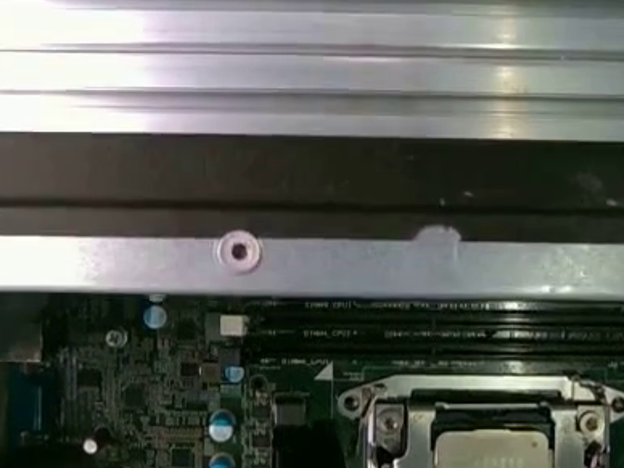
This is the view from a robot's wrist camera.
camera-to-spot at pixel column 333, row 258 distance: 74 millimeters.
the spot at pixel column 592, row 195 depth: 75 millimeters.
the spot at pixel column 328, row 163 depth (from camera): 73 millimeters.
